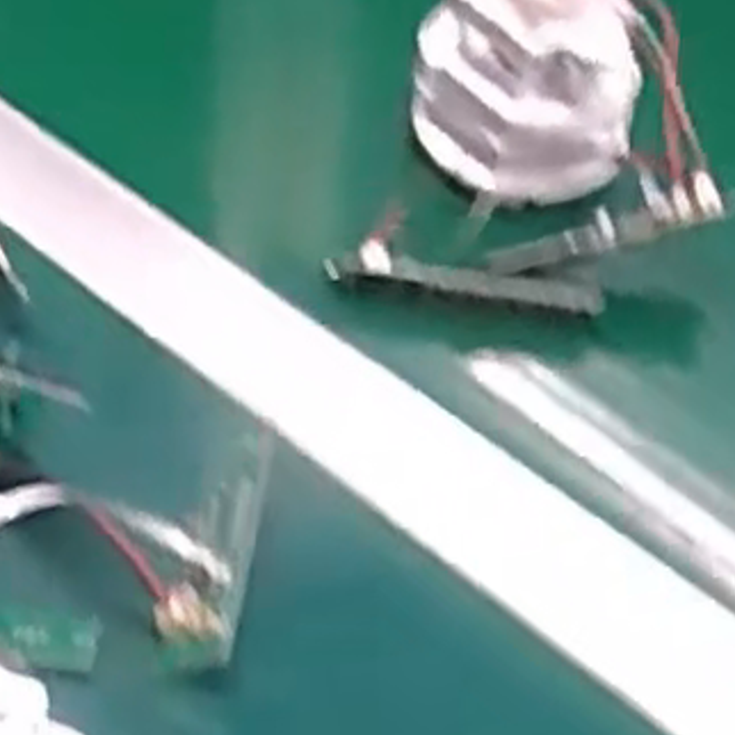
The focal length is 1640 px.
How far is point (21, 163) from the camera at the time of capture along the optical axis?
0.560 metres

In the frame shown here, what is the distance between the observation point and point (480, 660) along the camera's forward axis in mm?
409

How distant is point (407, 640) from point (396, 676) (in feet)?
0.035

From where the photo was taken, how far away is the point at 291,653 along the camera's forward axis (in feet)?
1.360

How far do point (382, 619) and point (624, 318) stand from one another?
0.478ft

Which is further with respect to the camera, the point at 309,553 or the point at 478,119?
the point at 478,119

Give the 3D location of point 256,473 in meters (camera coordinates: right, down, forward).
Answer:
(-0.030, 0.029, 0.445)

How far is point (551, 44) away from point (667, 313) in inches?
3.58

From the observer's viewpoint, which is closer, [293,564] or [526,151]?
[293,564]

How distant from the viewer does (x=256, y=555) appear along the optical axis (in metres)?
0.430

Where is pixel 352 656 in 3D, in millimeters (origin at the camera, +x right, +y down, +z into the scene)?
(-4, 73, 413)

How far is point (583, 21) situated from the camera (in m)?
0.516

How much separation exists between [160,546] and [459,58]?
0.732 feet

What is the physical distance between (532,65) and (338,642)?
205 millimetres

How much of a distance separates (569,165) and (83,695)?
0.237 meters

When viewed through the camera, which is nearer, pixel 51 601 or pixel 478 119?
pixel 51 601

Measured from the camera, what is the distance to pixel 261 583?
0.425 meters

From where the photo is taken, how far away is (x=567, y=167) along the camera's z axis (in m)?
0.534

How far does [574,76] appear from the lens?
524 millimetres

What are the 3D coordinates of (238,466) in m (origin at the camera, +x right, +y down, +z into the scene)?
(-0.035, 0.027, 0.447)

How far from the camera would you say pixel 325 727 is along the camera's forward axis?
401 mm
